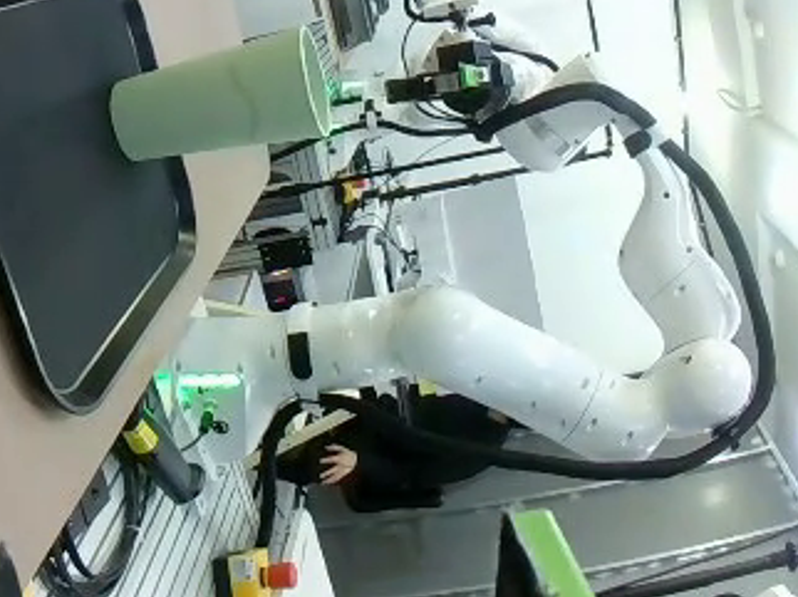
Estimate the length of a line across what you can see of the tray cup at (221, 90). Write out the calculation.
True span ~ 7.2 cm
Edges: (213, 53), (234, 147)
Span in pixels = sqrt((234 - 213)**2 + (147 - 53)**2) = 96 px
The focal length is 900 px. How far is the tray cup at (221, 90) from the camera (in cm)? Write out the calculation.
Depth = focal length * true span / span in pixels = 900 * 7.2 / 96 = 67.5 cm
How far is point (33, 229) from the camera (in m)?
0.530
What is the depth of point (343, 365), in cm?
107.2
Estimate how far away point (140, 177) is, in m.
0.718
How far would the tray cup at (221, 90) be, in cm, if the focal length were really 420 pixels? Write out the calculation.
Depth = focal length * true span / span in pixels = 420 * 7.2 / 96 = 31.5 cm
